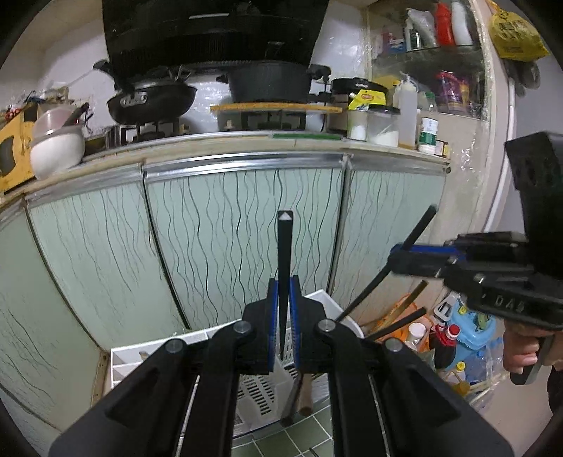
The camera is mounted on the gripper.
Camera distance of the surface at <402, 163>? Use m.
That's 0.499 metres.

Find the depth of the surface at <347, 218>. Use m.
The camera is 0.525 metres from the surface at <347, 218>.

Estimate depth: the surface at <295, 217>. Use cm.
Roughly 50.4 centimetres from the viewpoint.

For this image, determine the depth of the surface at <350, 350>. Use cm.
6.3 centimetres or so.

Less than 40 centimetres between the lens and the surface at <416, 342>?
nope

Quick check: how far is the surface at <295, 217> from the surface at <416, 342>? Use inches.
approx 23.6 inches

